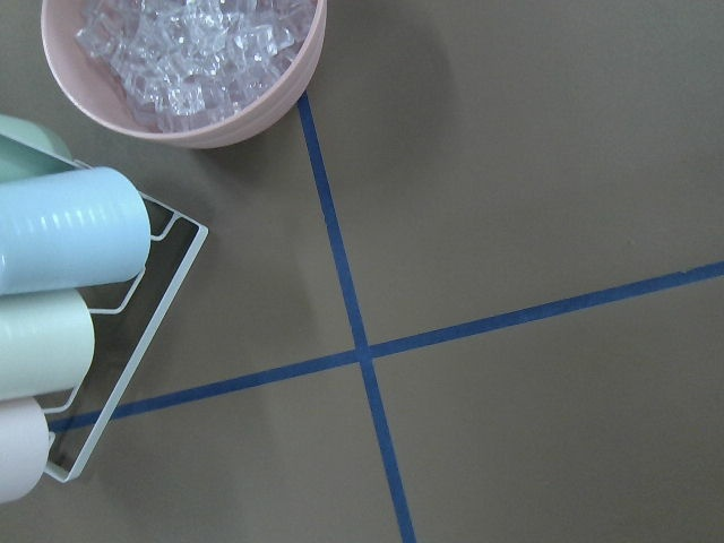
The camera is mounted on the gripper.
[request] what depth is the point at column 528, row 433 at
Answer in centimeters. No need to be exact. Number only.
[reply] 37
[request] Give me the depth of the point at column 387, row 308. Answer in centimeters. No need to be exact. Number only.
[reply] 39
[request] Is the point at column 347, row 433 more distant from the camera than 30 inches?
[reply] No.
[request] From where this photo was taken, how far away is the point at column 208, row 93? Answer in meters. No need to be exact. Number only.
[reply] 0.36
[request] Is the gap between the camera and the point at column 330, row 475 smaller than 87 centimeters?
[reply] Yes.
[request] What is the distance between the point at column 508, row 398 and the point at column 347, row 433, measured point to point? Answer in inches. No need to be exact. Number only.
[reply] 5
